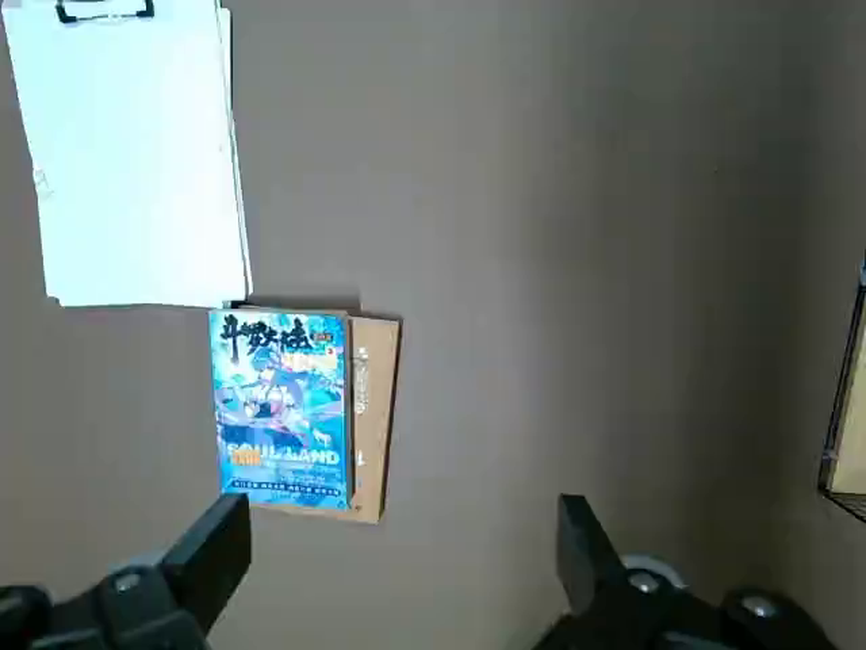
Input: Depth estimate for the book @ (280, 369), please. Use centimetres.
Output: I'd say 53.9 cm.
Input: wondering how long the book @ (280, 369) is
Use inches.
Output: Roughly 8.3 in.
